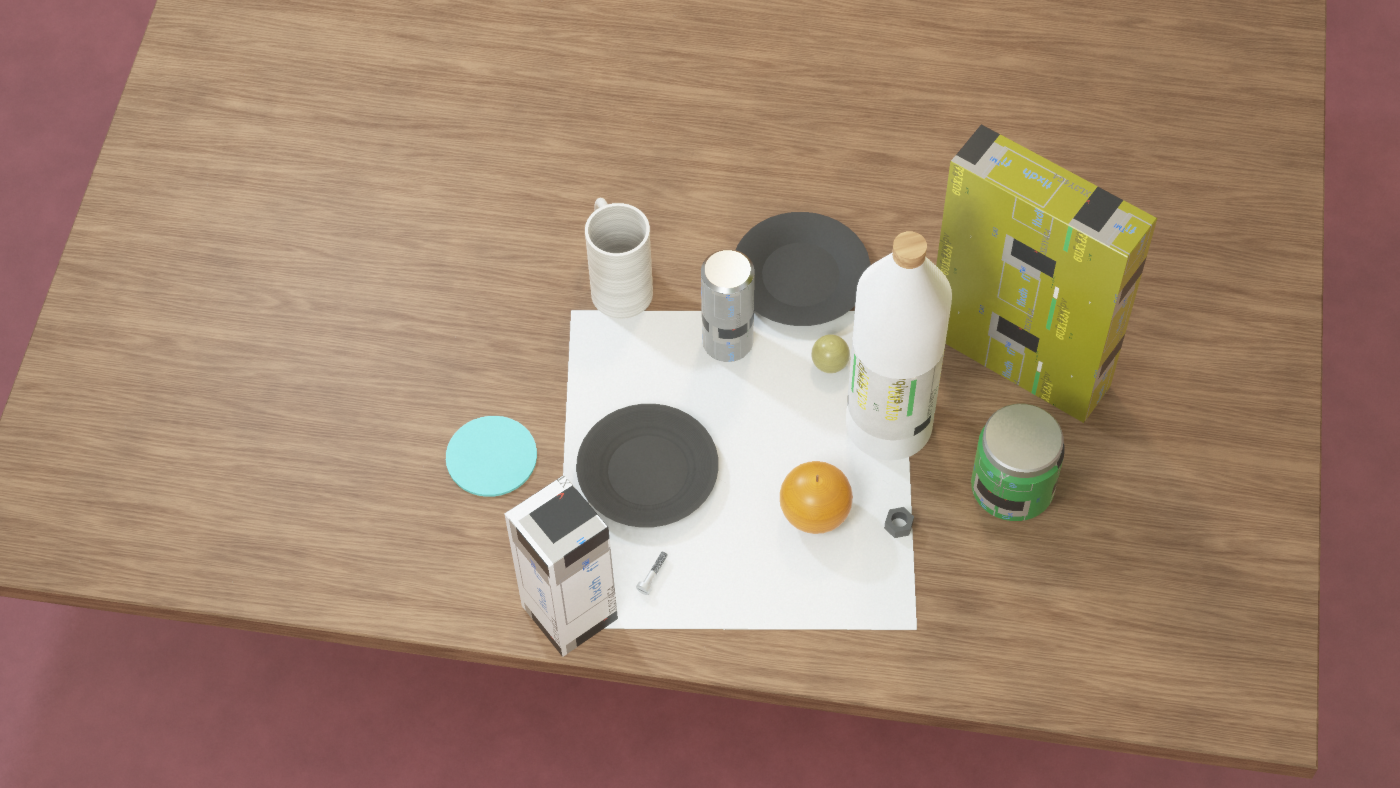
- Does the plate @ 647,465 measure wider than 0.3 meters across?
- no
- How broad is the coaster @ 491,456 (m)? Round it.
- Maybe 0.1 meters.
